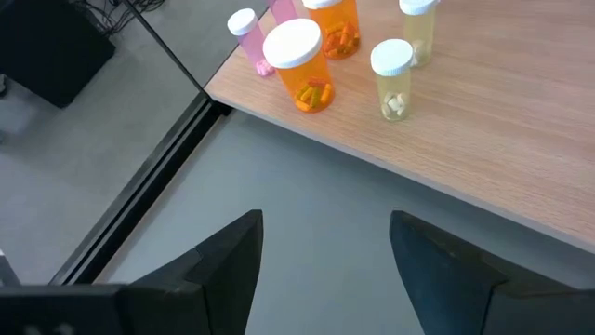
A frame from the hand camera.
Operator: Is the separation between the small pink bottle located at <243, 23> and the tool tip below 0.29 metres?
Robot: yes
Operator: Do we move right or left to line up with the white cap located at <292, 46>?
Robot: left
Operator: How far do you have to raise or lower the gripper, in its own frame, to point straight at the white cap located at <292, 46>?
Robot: 6.5 centimetres up
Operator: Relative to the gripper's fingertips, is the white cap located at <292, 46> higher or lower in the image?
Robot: higher
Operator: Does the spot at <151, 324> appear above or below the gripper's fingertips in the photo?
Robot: below
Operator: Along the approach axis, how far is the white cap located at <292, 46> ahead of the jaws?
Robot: about 13.9 centimetres
